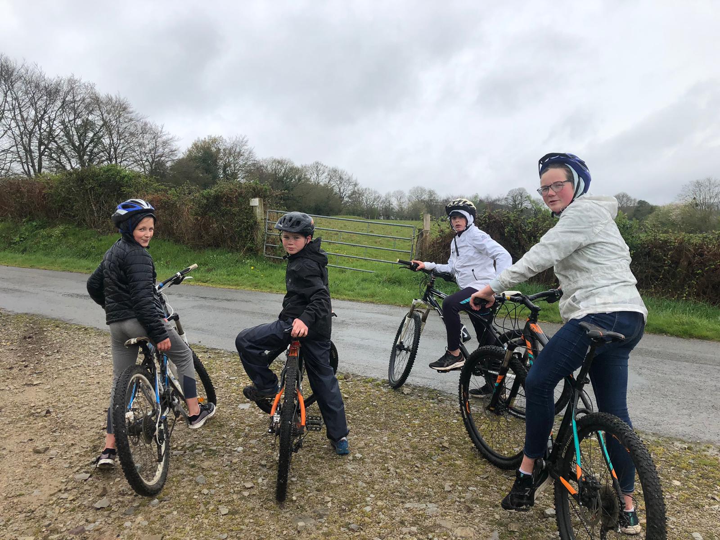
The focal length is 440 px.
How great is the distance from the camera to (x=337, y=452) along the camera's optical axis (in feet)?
11.7

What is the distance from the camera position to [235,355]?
5.93 meters

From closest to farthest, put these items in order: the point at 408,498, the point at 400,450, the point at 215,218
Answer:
the point at 408,498 → the point at 400,450 → the point at 215,218

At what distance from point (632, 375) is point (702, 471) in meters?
2.26

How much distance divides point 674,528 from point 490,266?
2.54 metres

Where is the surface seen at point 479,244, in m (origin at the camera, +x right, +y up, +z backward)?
(1.23, 0.27, -4.57)

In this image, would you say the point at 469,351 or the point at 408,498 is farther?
the point at 469,351

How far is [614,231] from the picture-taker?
2541mm

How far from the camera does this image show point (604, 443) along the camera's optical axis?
7.72 feet

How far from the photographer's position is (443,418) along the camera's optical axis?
13.9 feet

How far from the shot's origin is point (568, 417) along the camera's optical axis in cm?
258

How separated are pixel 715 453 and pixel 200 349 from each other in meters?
5.72

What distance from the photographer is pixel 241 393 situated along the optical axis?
186 inches

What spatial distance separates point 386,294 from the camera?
10492 mm

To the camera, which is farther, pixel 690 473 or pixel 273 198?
pixel 273 198

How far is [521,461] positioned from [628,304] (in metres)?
1.35

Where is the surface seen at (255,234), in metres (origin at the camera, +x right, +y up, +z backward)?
(-3.41, 1.17, -14.45)

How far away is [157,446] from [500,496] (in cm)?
242

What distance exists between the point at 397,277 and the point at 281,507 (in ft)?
30.4

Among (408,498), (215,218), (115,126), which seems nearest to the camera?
(408,498)

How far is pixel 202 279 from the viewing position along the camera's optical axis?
12.5 metres

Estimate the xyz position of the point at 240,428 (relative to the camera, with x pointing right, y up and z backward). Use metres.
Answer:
(-1.08, -1.42, -3.99)

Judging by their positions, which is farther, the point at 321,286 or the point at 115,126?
the point at 115,126
